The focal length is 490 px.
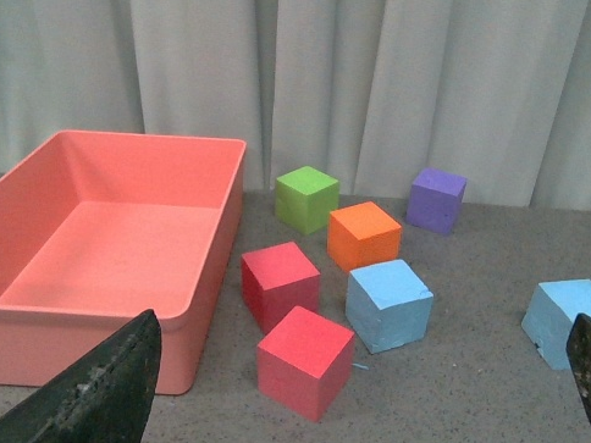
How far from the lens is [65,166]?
2.116 ft

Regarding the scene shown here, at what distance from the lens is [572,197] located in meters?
0.71

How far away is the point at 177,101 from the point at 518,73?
1.495ft

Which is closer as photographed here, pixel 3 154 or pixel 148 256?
pixel 148 256

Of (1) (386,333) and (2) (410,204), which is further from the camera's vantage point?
(2) (410,204)

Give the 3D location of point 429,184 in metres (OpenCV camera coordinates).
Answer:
(0.177, -0.048, 0.639)

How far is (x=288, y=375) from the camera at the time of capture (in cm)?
38.3

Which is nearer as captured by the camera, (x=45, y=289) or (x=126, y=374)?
(x=126, y=374)

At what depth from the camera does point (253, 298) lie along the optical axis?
48.4cm

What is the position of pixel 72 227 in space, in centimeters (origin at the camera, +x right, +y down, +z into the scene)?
(-28.3, 0.8, 62.9)

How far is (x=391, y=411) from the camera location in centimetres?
40.7

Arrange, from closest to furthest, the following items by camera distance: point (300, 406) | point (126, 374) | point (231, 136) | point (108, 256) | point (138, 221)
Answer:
1. point (126, 374)
2. point (300, 406)
3. point (108, 256)
4. point (138, 221)
5. point (231, 136)

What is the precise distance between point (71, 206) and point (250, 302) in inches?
12.47

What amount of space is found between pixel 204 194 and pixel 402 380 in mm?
370

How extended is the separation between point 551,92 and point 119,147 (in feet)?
1.88

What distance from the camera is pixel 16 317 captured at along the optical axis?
1.189 ft

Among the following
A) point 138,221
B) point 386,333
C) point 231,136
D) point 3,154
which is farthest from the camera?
point 3,154

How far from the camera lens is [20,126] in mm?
730

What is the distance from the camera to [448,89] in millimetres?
657

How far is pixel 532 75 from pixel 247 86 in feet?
1.22

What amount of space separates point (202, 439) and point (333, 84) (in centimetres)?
47.6

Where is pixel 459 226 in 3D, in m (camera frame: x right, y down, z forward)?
(0.228, 0.007, 0.667)

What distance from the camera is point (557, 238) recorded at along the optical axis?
653 mm
